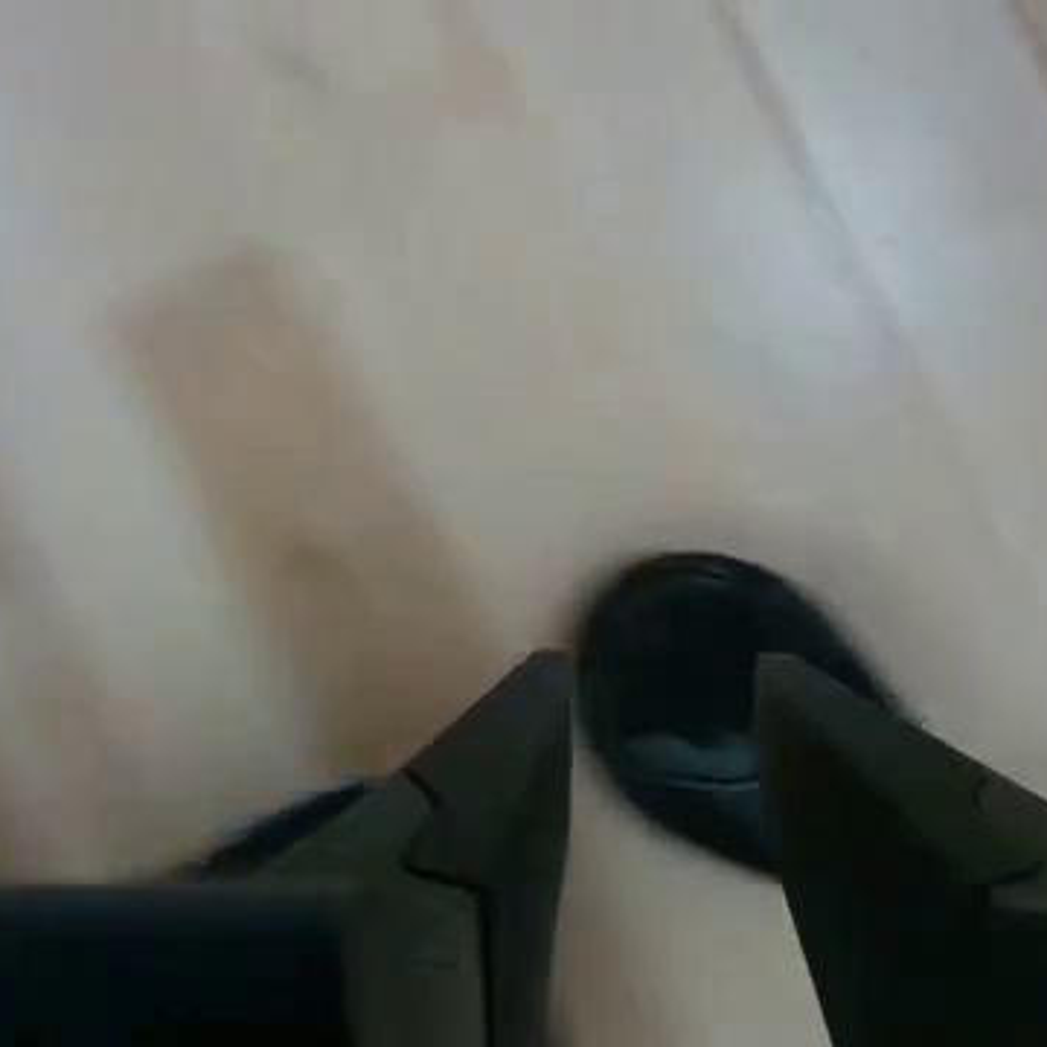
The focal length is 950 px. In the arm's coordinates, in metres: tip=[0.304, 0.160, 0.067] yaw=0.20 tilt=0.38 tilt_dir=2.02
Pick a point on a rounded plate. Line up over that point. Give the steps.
Rounded plate: pixel (696, 693)
Spot straight below the gripper: (665, 626)
Error right in the image ≈ 0.006 m
Error up in the image ≈ -0.012 m
Image right, in the arm's axes = (cos(yaw), sin(yaw)) = (cos(0.20), sin(0.20)) = (0.980, 0.199)
Image up, in the arm's axes = (-sin(yaw), cos(yaw)) = (-0.199, 0.980)
Move = error right × image right + error up × image up = 0.006 × (0.980, 0.199) + (-0.012) × (-0.199, 0.980) = (0.008, -0.011) m
Goal = tip + move = (0.304, 0.160) + (0.008, -0.011) = (0.312, 0.149) m
Length of the move = √(0.008² + (-0.011)²) = 0.014 m
Already lined up (within 0.02 m)? 0.014 < 0.02, so yes
